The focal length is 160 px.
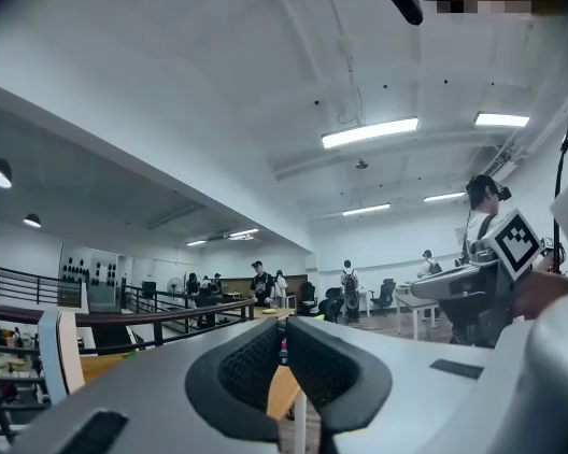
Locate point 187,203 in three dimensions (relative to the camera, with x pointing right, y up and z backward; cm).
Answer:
(-257.8, 64.9, -397.7)

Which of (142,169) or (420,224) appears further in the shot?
(420,224)

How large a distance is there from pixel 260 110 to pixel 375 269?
4.754 metres

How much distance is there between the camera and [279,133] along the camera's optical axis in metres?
2.570

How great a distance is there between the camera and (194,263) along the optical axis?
5203 mm

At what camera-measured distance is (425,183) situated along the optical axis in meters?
3.716

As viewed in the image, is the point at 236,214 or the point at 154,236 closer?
the point at 236,214

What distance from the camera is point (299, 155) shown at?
3.066 metres

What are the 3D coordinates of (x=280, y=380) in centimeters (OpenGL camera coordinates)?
(-1.4, -72.9, -58.9)

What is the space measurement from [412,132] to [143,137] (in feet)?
12.312

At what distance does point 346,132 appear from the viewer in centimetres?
166.8

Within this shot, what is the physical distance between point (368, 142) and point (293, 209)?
7.276ft

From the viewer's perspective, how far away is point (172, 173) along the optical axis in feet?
4.000

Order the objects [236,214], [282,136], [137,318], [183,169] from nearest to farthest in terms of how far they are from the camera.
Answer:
[137,318] < [183,169] < [236,214] < [282,136]

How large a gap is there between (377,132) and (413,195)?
3613 millimetres

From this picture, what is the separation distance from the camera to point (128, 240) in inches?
153.10

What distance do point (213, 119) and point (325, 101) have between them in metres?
1.587

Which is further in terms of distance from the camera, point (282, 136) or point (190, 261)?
point (190, 261)

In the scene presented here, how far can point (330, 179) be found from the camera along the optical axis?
362.7 centimetres

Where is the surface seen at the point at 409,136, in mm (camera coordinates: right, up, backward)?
(2254, 1672, -2333)

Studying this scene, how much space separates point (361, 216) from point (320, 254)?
176.5cm

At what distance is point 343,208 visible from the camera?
4.736 m

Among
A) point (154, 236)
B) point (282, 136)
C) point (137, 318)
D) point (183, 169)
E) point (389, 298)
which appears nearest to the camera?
point (137, 318)
